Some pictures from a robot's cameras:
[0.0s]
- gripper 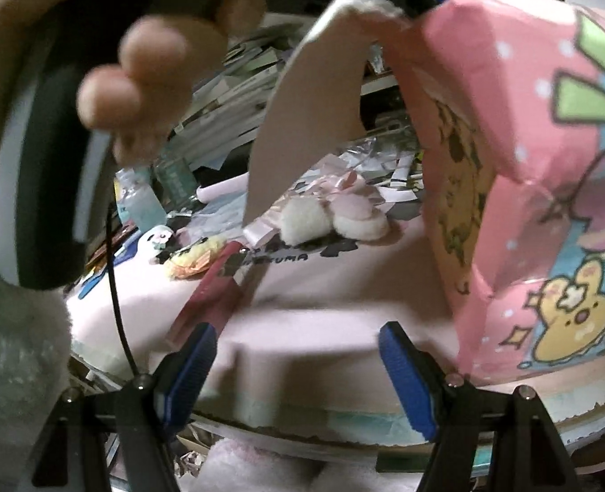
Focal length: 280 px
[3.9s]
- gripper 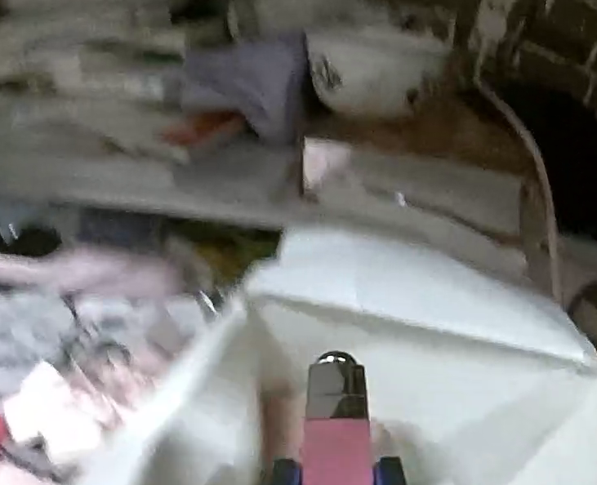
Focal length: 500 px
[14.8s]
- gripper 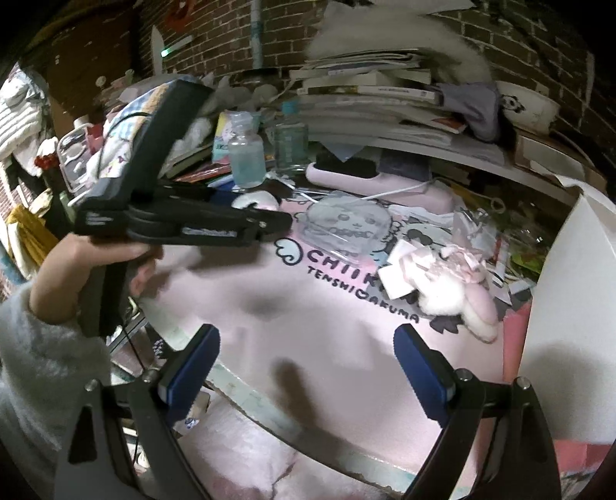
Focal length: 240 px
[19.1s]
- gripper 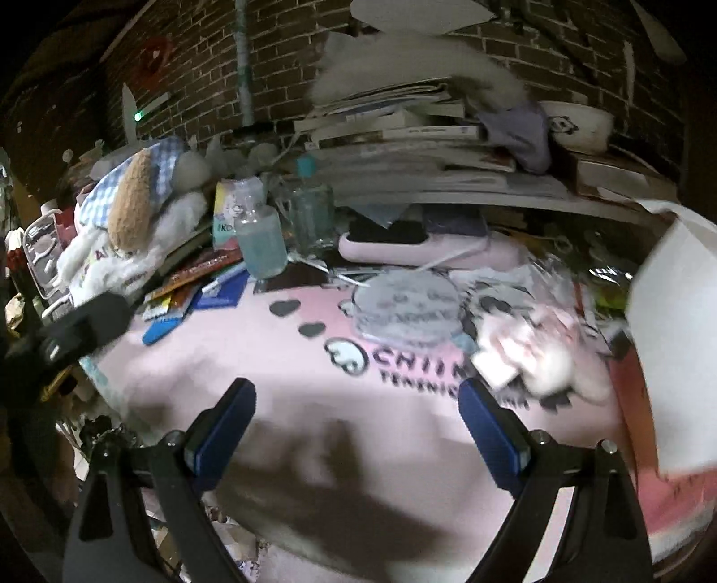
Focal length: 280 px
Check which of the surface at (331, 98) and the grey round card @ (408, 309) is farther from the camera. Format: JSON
{"result": "surface at (331, 98)"}
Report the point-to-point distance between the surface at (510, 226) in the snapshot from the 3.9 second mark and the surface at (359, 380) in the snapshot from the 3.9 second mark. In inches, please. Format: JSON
{"result_in": 8.9}
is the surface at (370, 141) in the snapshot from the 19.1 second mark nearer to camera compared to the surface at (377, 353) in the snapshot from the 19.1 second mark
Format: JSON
{"result": false}
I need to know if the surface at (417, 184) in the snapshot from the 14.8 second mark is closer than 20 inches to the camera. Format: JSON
{"result": true}
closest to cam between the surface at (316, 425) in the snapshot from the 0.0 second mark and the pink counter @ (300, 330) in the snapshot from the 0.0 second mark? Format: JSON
{"result": "surface at (316, 425) in the snapshot from the 0.0 second mark"}
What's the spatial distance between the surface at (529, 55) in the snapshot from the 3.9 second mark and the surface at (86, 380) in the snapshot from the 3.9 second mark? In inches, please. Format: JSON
{"result_in": 23.4}
